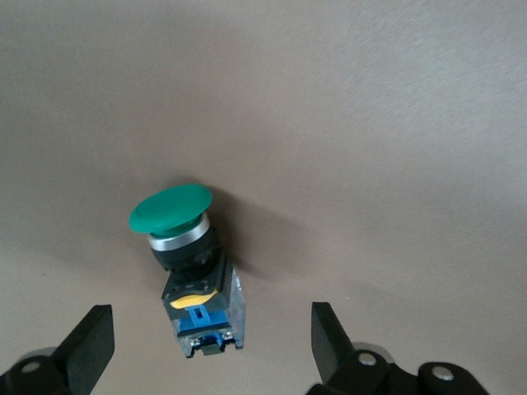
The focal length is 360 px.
Right now, the green-capped button is 52 mm from the gripper tips.
